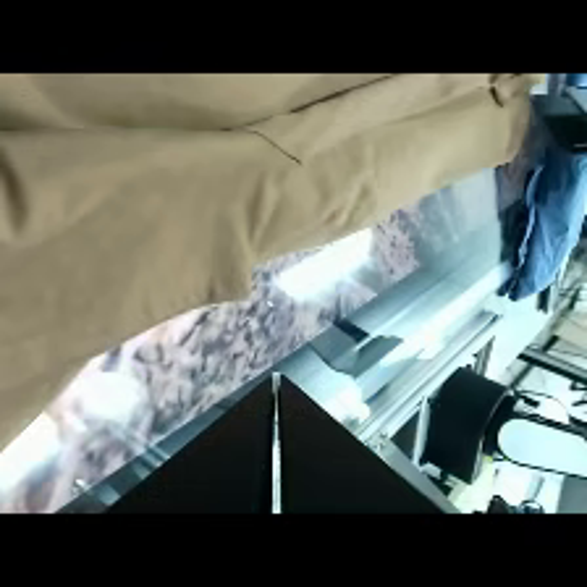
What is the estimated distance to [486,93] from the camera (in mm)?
595

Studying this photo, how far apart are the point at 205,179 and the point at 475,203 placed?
46.4 cm

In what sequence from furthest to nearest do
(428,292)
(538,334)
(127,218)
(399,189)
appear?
(538,334) → (428,292) → (399,189) → (127,218)

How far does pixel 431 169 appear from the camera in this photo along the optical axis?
1.764ft

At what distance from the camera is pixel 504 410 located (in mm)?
766

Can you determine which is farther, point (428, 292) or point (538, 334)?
point (538, 334)

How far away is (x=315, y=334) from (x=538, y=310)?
2.332ft

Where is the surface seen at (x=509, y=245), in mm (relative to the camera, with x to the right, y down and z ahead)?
(326, -81, 869)

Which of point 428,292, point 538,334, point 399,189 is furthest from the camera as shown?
point 538,334

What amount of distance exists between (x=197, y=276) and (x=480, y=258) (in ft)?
1.802

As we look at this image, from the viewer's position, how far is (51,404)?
1.123 ft

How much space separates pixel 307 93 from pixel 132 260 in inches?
6.16

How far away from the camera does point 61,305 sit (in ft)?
0.974

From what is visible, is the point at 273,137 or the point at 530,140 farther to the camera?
the point at 530,140

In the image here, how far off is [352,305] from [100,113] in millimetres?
341

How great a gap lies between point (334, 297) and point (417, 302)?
203mm

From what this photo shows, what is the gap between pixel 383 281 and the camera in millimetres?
617

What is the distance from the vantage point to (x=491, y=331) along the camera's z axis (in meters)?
0.915

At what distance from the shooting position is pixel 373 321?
0.642m

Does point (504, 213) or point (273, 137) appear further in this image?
point (504, 213)

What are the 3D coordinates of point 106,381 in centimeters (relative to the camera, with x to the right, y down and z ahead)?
(-9.9, 4.6, 37.1)

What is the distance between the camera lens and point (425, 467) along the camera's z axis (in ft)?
2.828

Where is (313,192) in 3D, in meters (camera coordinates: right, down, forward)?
(0.026, -0.072, 0.409)
